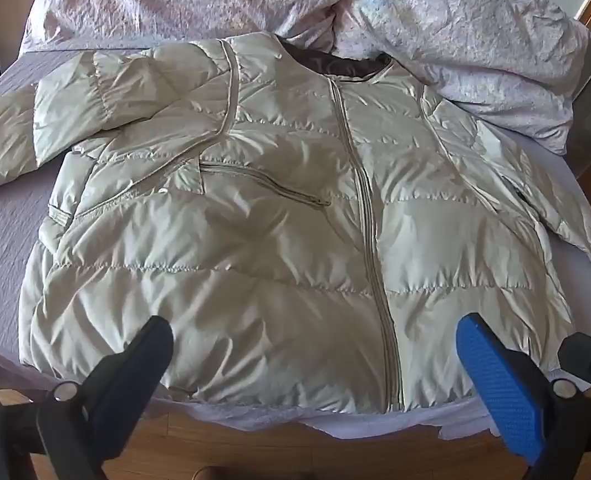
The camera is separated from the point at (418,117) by 48.0 centimetres.
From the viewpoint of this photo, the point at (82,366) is 17.2 centimetres away.
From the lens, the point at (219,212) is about 24.9 centimetres away.
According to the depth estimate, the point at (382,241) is 31.0 centimetres from the camera.
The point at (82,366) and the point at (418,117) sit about 52.1 centimetres from each other.
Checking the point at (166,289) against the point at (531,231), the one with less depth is the point at (166,289).
